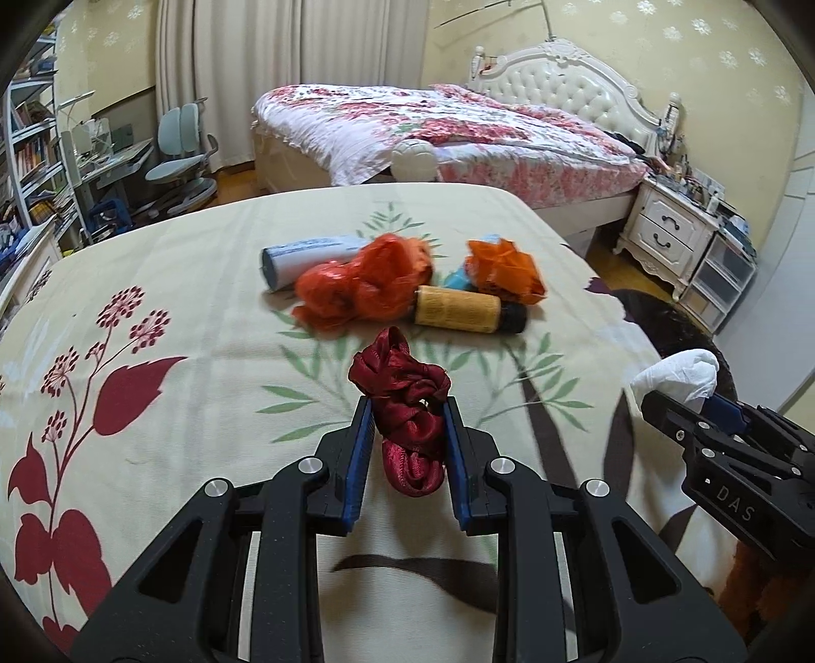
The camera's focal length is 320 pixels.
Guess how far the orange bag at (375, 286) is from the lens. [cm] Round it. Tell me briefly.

Relative to the camera, the orange bag at (375, 286) sits at a depth of 17 cm.

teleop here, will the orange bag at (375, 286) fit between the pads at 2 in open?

yes

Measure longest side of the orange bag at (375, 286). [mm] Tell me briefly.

Physically, the orange bag at (375, 286) is about 99 mm in length.

